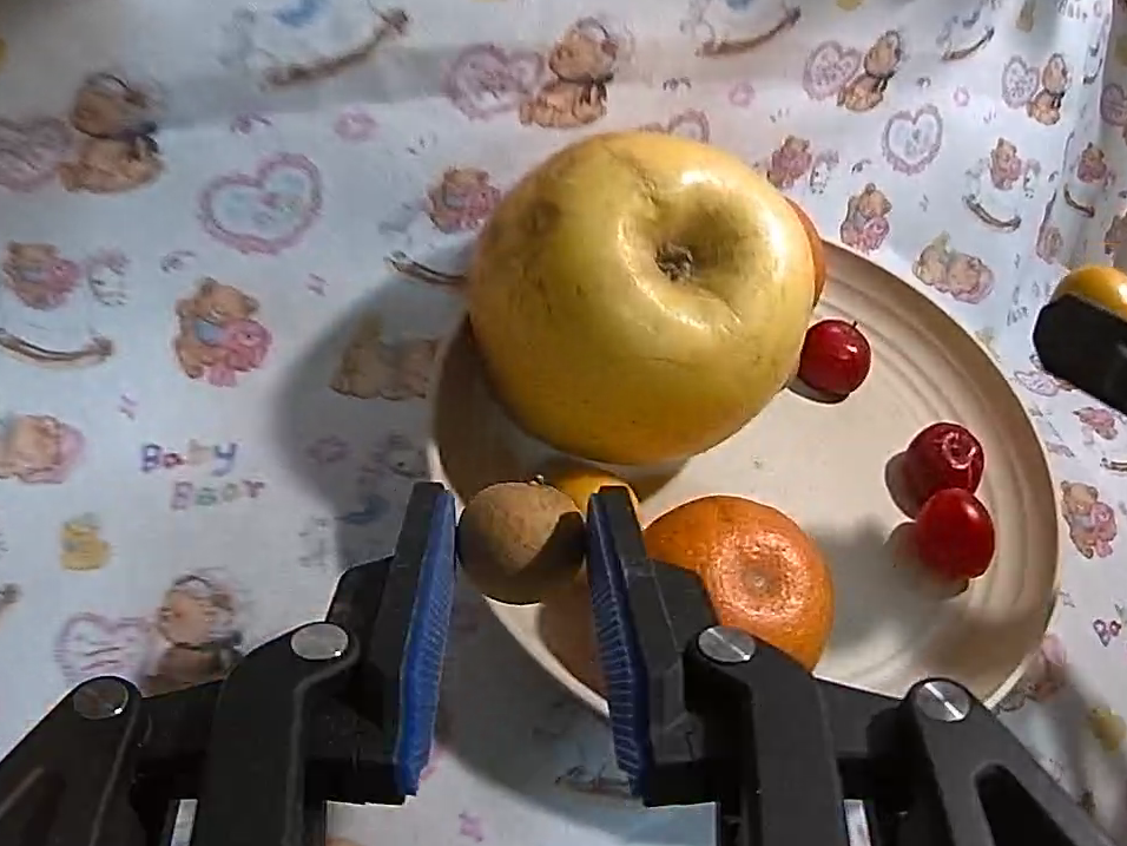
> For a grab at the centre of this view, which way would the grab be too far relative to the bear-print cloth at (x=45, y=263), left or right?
Right.
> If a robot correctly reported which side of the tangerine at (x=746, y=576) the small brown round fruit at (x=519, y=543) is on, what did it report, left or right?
Left.
